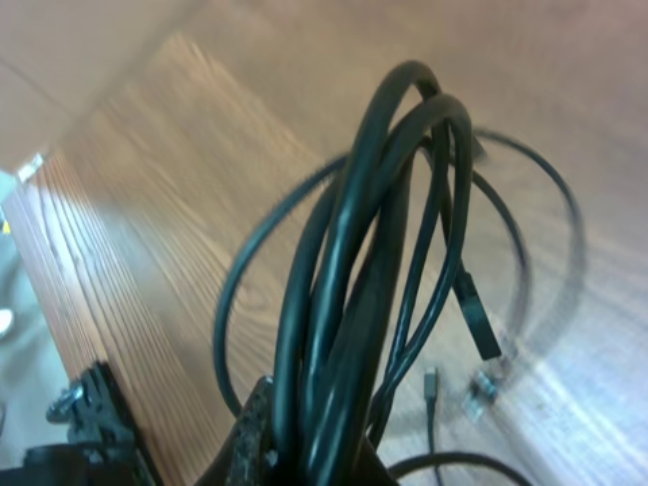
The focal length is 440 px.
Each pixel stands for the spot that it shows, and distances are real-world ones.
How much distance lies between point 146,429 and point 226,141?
37.2cm

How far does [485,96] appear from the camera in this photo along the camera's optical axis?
48.4 centimetres

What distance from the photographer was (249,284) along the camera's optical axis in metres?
0.506

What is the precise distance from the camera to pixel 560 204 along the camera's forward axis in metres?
0.419

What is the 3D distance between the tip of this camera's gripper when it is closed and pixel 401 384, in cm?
34.1

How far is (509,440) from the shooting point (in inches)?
14.58

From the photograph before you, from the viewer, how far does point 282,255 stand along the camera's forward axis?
0.502 m

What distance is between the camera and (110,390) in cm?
50.0

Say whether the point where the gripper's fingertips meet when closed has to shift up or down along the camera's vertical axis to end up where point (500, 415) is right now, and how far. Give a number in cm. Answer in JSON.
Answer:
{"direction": "down", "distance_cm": 11.3}

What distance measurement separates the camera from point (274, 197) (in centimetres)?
53.4

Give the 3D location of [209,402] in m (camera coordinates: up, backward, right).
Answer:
(-0.174, -0.473, -0.124)

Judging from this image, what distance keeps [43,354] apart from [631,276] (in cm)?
192.5

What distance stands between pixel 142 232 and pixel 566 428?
527 millimetres

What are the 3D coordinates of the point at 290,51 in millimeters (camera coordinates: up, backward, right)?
(267, -607, -47)

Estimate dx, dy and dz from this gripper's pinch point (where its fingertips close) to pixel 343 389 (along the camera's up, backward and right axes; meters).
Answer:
(0.013, 0.030, 0.006)

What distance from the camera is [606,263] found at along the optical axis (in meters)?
0.390

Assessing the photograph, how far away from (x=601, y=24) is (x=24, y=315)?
6.897 feet

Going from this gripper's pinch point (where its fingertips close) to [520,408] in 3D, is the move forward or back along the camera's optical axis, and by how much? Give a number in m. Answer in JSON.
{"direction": "forward", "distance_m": 0.281}

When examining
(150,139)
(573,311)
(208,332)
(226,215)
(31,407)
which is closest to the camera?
(573,311)

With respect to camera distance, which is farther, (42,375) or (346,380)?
(42,375)

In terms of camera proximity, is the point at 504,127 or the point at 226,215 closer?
the point at 504,127

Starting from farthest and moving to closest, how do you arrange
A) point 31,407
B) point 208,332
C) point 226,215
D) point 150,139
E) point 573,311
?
point 31,407 > point 150,139 > point 226,215 > point 208,332 > point 573,311

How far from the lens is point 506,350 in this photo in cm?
39.3

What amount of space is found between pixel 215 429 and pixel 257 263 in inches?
7.28

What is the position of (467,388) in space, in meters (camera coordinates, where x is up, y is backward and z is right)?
(-0.129, -0.394, 0.128)

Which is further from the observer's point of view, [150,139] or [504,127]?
[150,139]

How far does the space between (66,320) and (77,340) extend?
39 mm
